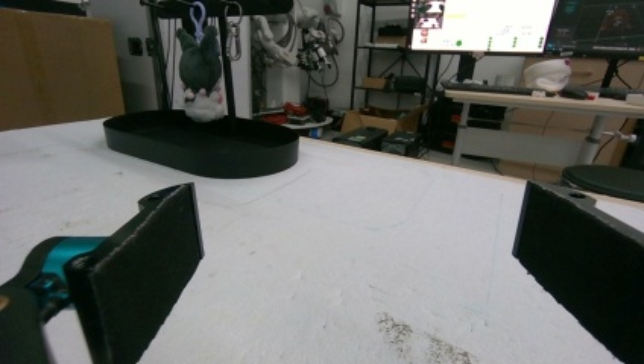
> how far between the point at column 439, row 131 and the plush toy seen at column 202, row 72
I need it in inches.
102.1in
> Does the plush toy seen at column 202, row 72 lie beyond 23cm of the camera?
yes
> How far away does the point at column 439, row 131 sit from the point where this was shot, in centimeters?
276.0cm
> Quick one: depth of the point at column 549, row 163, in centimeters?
166.8cm
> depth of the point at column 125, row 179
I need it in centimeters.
34.4cm
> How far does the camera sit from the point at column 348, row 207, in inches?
12.0in
